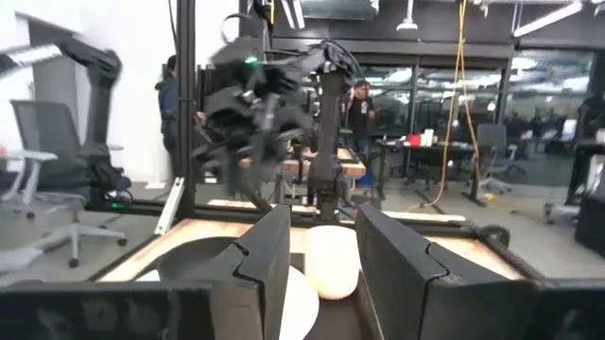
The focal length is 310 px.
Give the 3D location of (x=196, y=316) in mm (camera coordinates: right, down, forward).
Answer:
(-12, 17, 35)

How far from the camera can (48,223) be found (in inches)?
118.01

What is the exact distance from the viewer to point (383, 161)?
4.675 meters

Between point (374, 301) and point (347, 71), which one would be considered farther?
point (347, 71)

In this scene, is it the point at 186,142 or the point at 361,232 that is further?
the point at 186,142

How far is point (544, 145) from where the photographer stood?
439.0 cm

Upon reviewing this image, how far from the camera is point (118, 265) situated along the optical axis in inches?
21.35

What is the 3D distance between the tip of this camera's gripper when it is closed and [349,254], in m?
0.364

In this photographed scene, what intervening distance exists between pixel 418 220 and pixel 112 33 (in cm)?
460.6

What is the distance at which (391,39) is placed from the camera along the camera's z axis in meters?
4.354

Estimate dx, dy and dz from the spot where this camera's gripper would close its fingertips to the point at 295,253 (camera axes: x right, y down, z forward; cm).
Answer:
(-2.2, 14.7, 48.5)

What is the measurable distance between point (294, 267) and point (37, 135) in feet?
9.159

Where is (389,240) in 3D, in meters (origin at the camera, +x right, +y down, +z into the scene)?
(0.022, 0.018, 0.076)

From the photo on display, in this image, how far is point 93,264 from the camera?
235.9cm

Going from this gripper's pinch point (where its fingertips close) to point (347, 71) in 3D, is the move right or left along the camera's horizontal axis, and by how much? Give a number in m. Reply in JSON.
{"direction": "right", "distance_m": 0.096}

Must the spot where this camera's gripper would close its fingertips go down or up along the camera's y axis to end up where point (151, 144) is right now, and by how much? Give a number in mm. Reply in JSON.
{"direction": "up", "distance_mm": 340}

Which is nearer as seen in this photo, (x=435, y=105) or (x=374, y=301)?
(x=374, y=301)

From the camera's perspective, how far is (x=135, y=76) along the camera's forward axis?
13.071 feet

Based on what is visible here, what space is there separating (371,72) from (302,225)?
4203 mm

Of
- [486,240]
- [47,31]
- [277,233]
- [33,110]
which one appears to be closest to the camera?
[277,233]

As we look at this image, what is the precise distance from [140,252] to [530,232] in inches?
153.43

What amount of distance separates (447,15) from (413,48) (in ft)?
2.031

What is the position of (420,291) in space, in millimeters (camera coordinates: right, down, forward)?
(24, 25, 62)

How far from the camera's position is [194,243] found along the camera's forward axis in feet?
1.471

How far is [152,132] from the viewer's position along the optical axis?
4.049 m

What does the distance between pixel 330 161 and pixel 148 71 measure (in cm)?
402.4

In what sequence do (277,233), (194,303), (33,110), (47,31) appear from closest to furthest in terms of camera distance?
1. (194,303)
2. (277,233)
3. (33,110)
4. (47,31)
